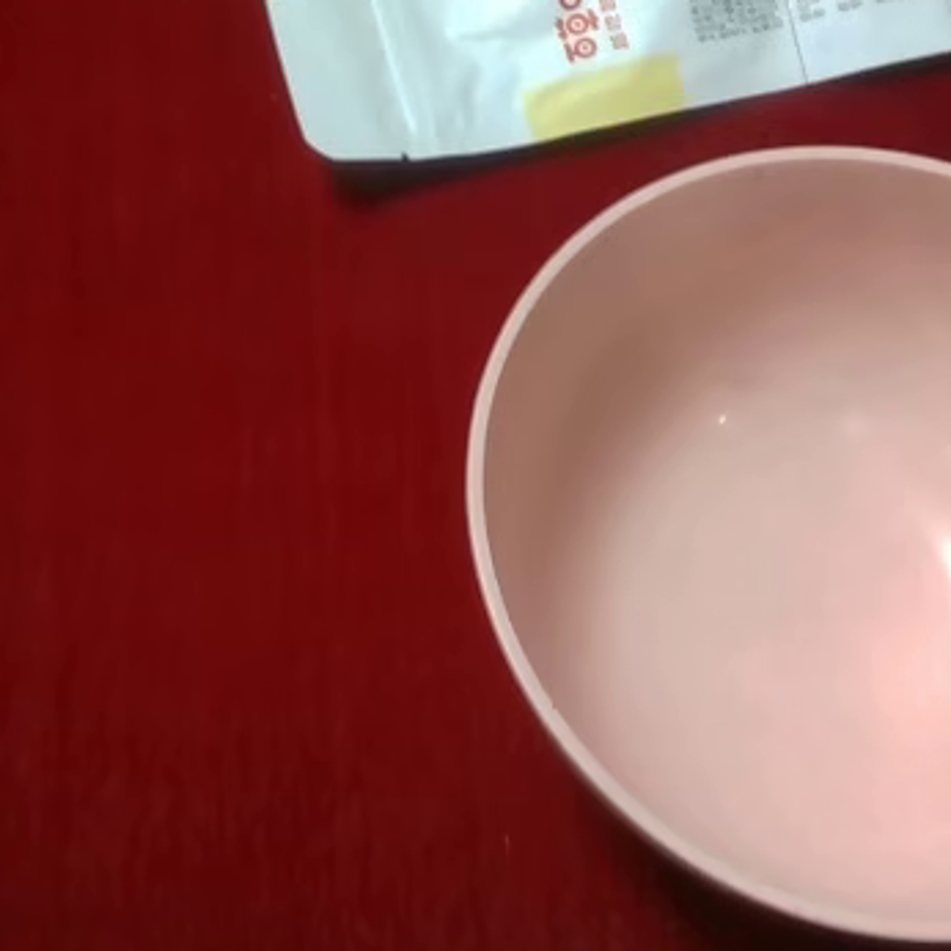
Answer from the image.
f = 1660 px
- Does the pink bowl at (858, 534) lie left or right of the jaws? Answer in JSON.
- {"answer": "right"}
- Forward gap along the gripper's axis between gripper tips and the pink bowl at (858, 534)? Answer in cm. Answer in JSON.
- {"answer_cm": 21.4}
